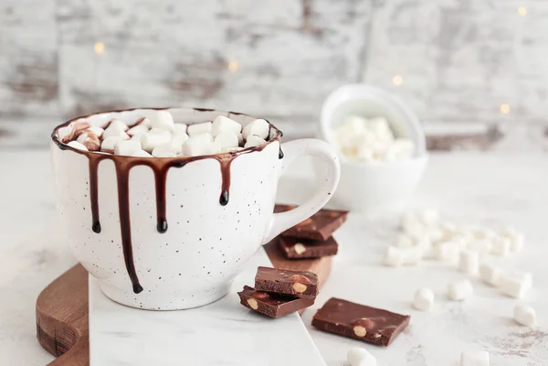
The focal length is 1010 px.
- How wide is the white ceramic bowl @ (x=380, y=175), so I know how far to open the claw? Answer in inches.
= 2.4
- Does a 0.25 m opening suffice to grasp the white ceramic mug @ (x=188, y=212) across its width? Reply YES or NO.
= YES
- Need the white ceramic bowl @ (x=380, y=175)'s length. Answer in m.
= 0.091
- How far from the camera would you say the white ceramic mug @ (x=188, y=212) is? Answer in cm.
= 46.0
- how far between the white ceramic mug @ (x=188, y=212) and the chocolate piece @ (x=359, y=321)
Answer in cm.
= 10.9
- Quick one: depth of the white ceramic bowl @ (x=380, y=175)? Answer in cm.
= 69.3
